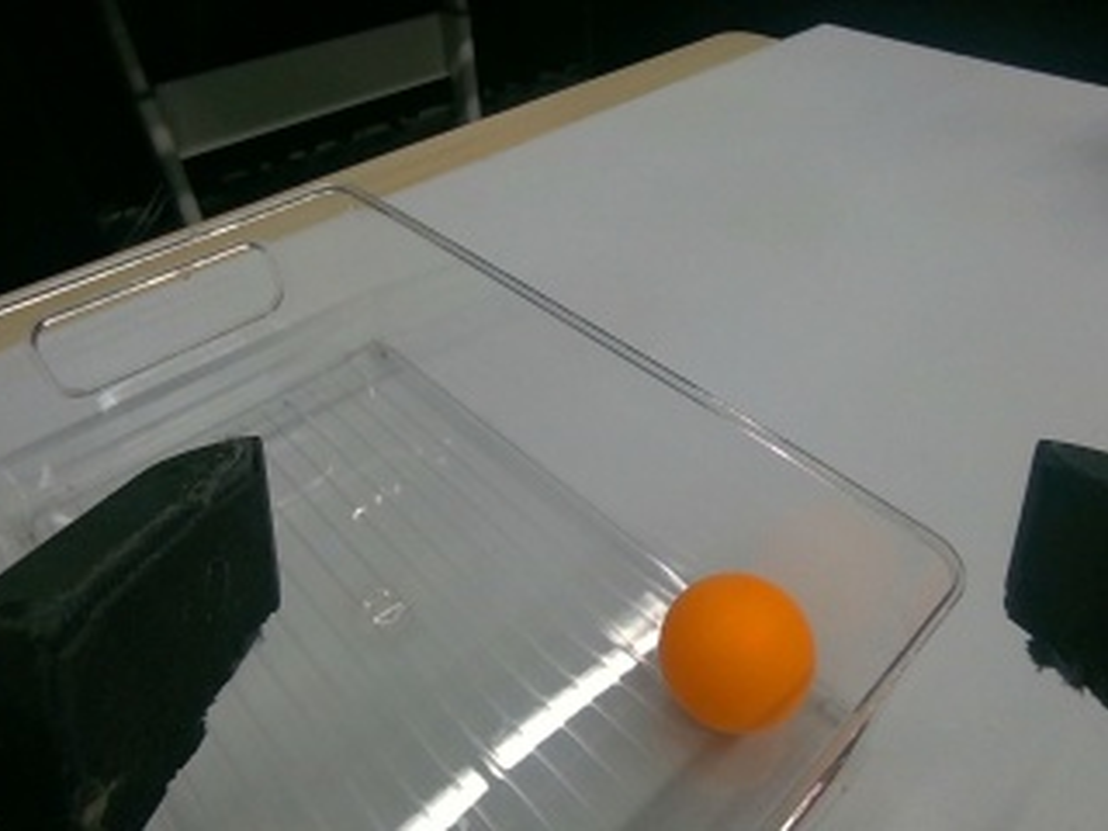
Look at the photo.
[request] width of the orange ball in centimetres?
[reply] about 4.0 cm
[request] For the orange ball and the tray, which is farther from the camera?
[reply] the tray
